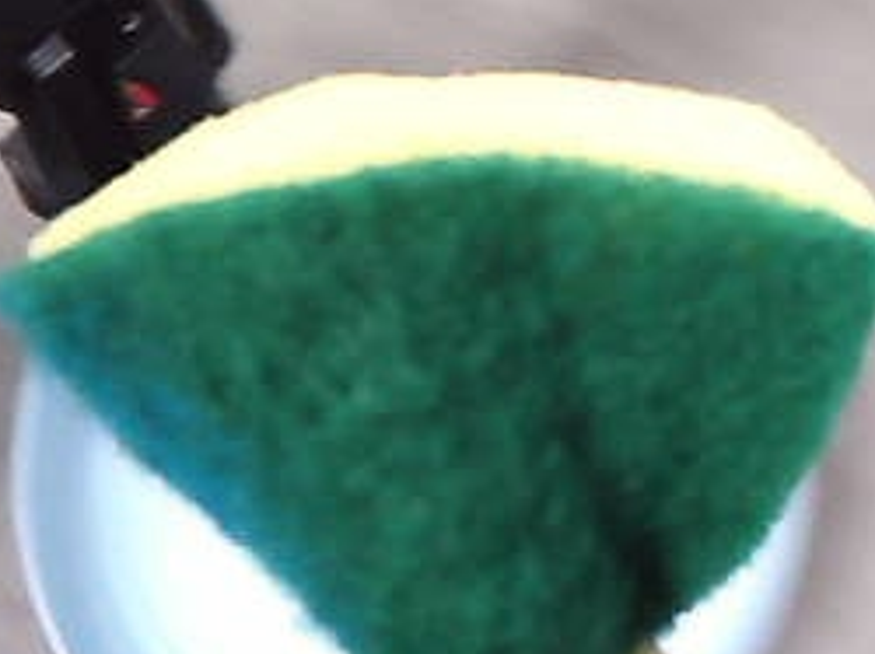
Relative to the plate located at x=173, y=606, the sponge in camera depth is closer.
For horizontal centring in the image, the plate located at x=173, y=606 has to move to the right.
To place the plate located at x=173, y=606 at the sponge, the robot would have to move it horizontally to the right in the image.
Vertical direction of the sponge from the plate located at x=173, y=606 in the frame: up
